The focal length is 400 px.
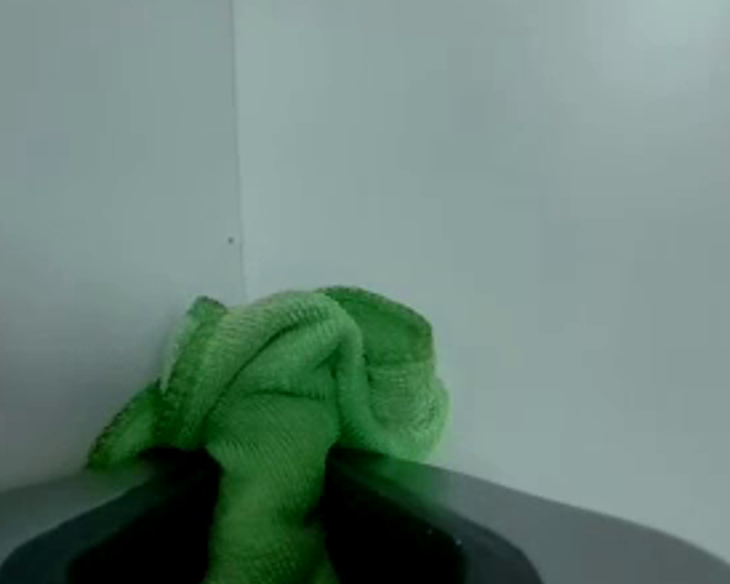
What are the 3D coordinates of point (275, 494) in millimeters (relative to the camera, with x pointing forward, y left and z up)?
(88, 19, -48)

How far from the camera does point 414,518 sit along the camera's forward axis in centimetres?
7.6

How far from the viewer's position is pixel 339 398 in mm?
102

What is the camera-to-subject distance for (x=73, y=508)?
0.060 metres

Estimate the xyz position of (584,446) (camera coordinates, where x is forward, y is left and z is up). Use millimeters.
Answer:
(97, -56, -39)

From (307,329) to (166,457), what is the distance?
48mm

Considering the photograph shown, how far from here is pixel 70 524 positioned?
0.183ft

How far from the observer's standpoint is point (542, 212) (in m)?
0.092

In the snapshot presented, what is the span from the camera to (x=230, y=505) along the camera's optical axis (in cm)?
8.7

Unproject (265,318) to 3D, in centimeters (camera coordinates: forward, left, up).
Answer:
(9.3, 2.3, -0.7)

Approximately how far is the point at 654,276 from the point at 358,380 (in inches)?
2.90

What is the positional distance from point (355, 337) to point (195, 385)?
4.0 centimetres

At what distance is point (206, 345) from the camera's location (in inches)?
3.37

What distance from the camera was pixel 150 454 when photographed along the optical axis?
88 mm

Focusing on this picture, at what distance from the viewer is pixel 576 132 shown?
0.086m
